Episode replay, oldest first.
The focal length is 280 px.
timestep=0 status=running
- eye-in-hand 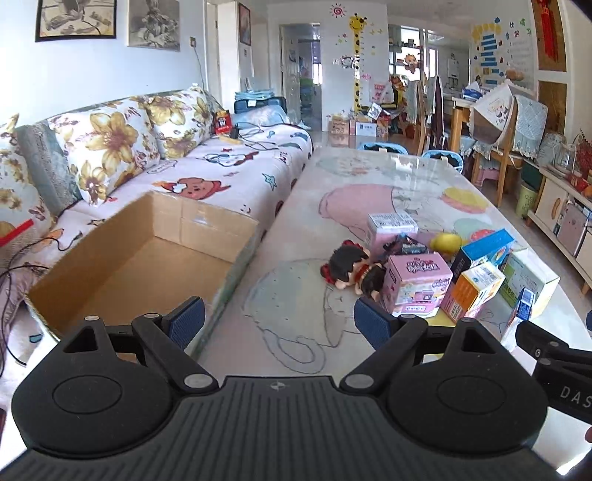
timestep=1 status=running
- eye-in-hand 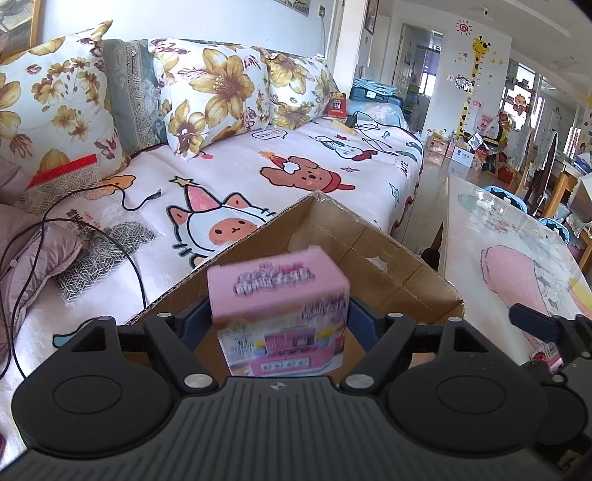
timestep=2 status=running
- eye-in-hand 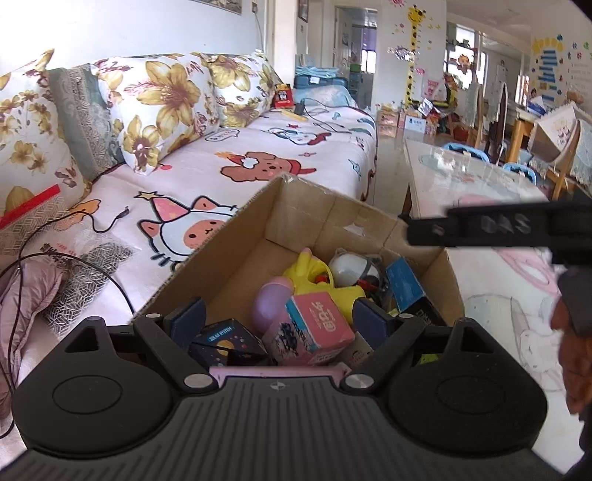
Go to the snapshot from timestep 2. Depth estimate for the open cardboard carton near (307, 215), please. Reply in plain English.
0.27 m from the camera.
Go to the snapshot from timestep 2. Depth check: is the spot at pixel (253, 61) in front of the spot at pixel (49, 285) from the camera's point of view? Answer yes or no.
No.
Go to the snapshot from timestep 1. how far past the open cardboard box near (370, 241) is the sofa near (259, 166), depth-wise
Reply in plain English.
Just about 0.47 m.
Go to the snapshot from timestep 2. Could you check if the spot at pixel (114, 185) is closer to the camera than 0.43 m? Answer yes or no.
No.
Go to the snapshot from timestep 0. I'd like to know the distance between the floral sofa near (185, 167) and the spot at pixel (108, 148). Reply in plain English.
I get 0.44 m.
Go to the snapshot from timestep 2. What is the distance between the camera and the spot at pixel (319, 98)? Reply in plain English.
Around 1.51 m.
